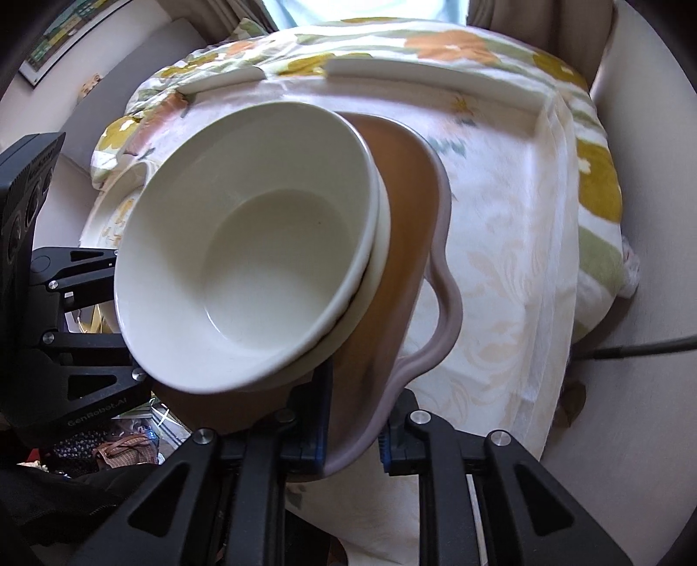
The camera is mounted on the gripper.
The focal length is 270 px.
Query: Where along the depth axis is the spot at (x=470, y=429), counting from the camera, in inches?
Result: The depth is 5.0 inches.
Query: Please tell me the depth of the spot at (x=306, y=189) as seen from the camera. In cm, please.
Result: The spot at (x=306, y=189) sits about 12.2 centimeters away.
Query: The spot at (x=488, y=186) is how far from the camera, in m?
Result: It's 0.166 meters away.
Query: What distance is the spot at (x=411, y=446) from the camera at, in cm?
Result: Close to 7.0 centimeters.
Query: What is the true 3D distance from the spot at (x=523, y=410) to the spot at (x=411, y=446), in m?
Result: I'd say 0.077 meters.
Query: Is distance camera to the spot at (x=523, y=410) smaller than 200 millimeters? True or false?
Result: true
